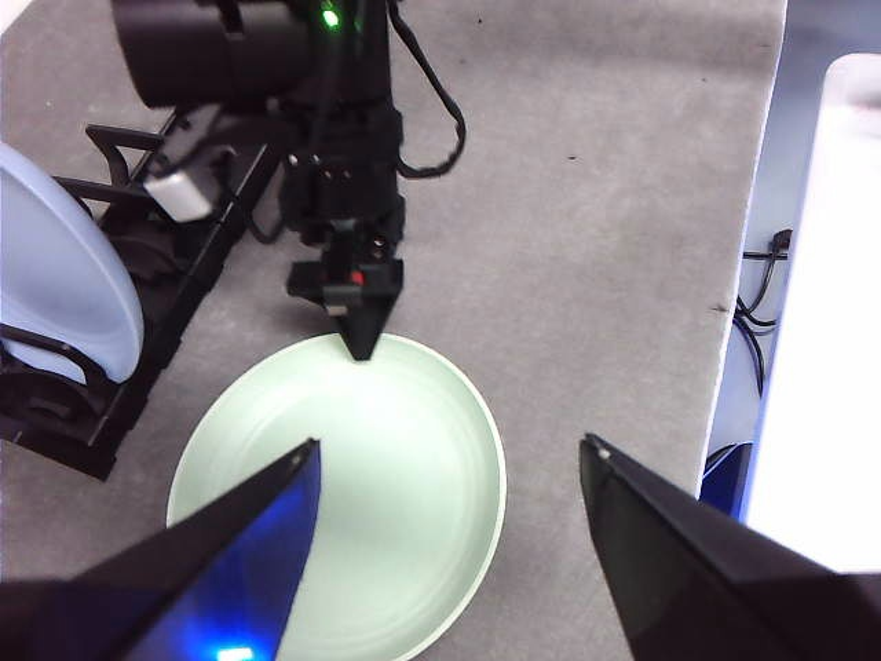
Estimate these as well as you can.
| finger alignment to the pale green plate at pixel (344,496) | 66 millimeters left; 159 millimeters down |
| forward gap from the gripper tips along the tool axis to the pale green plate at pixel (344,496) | 211 millimeters |
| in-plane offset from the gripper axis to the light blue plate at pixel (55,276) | 254 millimeters left; 36 millimeters down |
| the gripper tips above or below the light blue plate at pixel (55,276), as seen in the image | below |
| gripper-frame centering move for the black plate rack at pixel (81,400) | 250 millimeters left; 121 millimeters down |
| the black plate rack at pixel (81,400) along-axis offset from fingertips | 267 millimeters |
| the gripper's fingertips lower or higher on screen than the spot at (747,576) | higher |
